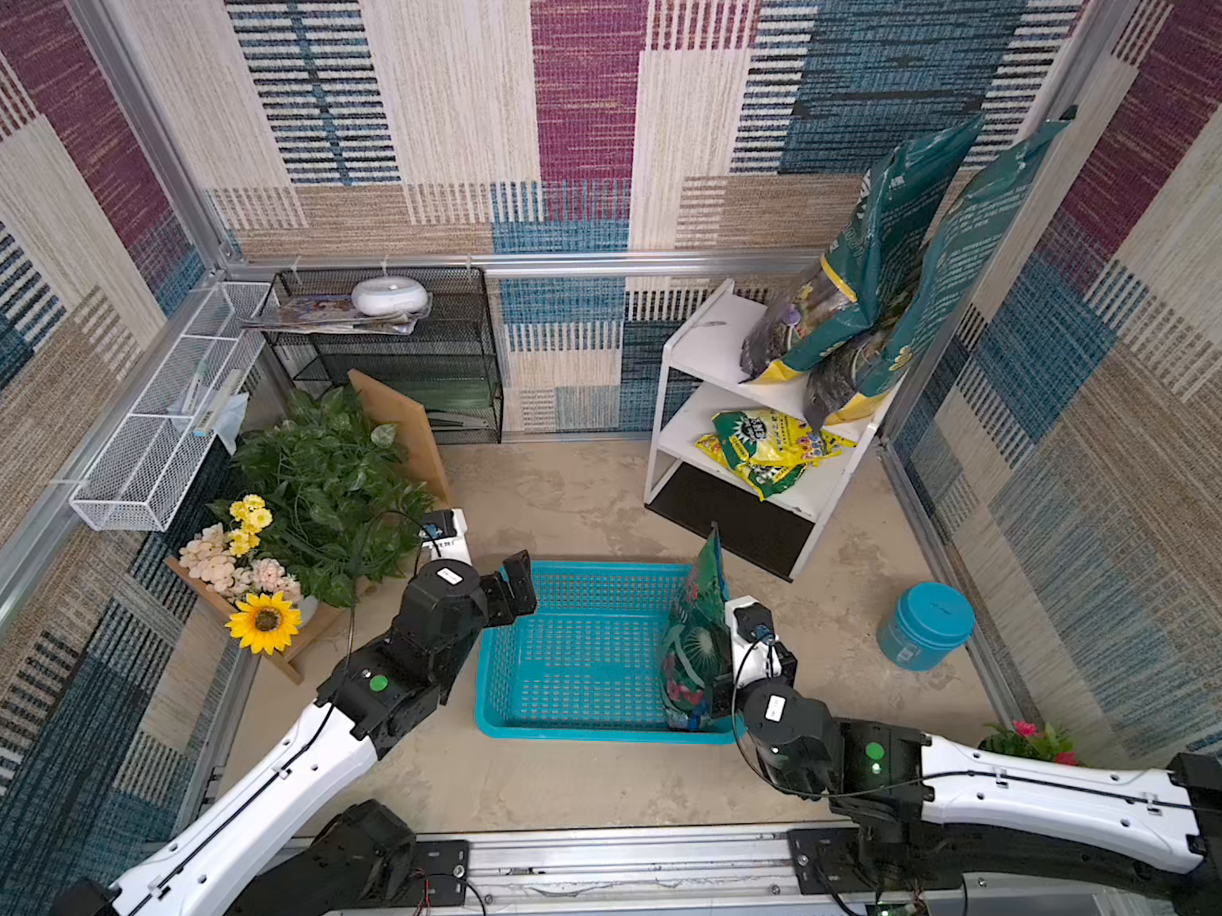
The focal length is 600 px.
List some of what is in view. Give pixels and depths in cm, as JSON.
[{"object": "green yellow fertilizer bag", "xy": [769, 451], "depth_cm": 89.8}, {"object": "magazine on rack", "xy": [332, 313], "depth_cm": 91.2}, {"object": "teal round container", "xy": [931, 623], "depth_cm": 83.7}, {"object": "green leafy artificial plant", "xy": [331, 483], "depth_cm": 82.7}, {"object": "black wire mesh rack", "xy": [447, 363], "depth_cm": 112.8}, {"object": "pale pink flower bouquet", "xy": [209, 556], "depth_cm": 75.8}]
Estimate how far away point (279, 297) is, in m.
0.936
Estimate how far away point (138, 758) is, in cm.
77.3
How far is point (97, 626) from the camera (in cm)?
71.1
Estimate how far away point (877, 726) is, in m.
0.573
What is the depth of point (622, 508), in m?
1.118
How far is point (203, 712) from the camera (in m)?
0.902
